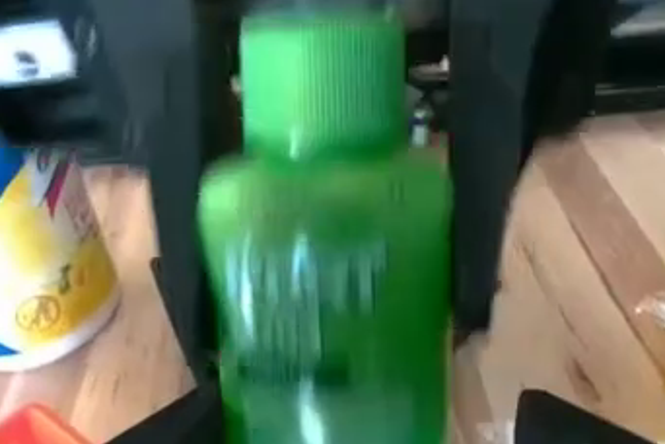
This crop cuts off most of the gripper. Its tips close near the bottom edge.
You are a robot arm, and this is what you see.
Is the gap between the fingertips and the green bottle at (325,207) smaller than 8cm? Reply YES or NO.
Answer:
YES.
